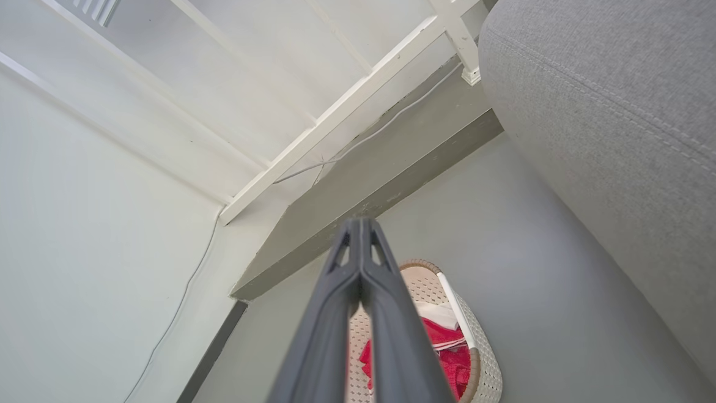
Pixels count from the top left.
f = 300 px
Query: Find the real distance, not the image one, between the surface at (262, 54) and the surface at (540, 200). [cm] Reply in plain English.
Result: About 82.3 cm, straight-line.
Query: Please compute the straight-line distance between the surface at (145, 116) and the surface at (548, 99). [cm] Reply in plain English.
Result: 94.5 cm or so.
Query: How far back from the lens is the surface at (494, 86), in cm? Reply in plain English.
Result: 37.2 cm from the camera.
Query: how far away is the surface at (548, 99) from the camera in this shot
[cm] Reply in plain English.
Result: That's 26.3 cm.
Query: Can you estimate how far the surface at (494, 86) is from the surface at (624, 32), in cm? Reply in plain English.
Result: Somewhere around 17.3 cm.
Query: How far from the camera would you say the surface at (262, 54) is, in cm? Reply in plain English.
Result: Approximately 87.8 cm.
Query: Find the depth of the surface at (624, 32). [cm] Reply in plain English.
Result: It's about 20.2 cm away.
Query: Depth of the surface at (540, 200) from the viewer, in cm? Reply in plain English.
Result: It's about 52.4 cm away.
